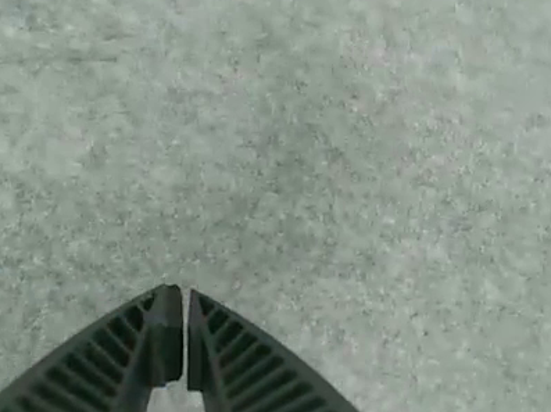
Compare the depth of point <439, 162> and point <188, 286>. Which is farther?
point <439, 162>

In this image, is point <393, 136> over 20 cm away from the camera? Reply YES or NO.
YES

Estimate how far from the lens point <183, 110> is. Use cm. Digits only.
32.4

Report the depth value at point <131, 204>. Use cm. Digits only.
31.0

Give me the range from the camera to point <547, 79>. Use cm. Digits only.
45.8

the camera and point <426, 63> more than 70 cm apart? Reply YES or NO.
NO

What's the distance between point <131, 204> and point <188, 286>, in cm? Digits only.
5.3

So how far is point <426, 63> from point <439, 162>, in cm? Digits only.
6.4

